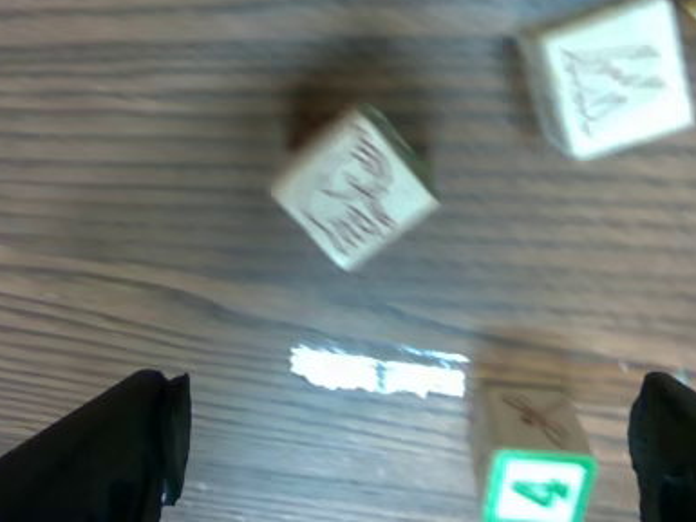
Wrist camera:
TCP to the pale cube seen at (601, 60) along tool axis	2.6 in
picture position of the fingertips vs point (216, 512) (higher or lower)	higher
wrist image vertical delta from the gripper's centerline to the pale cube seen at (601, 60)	up by 1.6 in
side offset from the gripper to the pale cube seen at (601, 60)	right by 2.0 in
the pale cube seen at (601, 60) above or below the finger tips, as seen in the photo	above
